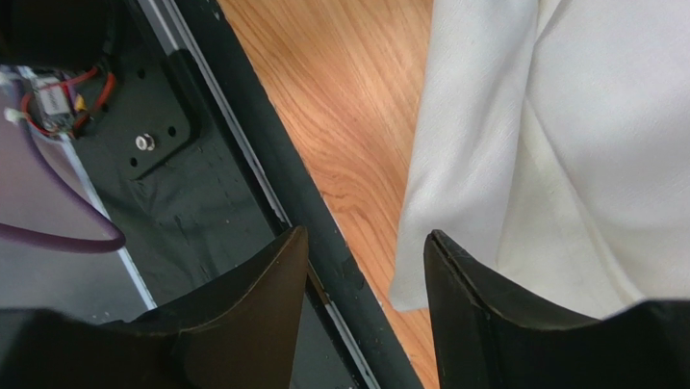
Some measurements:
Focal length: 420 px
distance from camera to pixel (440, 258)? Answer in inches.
Around 4 in.
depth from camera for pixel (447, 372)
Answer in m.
0.10 m.
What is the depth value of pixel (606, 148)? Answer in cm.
That's 17 cm.
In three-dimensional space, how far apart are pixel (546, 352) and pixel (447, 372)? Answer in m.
Close to 0.06 m.
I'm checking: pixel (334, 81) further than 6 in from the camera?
yep
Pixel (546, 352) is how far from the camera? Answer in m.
About 0.05 m from the camera.
